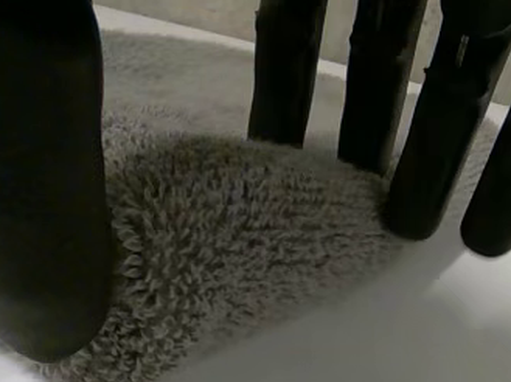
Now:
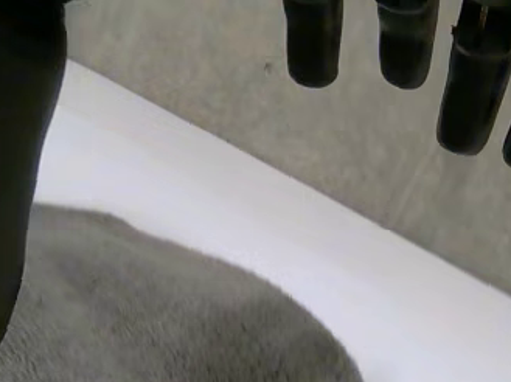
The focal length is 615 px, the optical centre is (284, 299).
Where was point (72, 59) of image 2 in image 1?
out of view
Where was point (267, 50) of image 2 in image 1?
out of view
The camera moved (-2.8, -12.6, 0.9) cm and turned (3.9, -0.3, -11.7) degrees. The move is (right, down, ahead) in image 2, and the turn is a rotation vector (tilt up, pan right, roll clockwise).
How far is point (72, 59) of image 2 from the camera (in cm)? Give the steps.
Same point in image 1: out of view, so can't triangulate
Depth ≈ 85.6 cm
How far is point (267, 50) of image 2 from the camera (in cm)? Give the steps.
Same point in image 1: out of view, so can't triangulate
Depth ≈ 68.9 cm
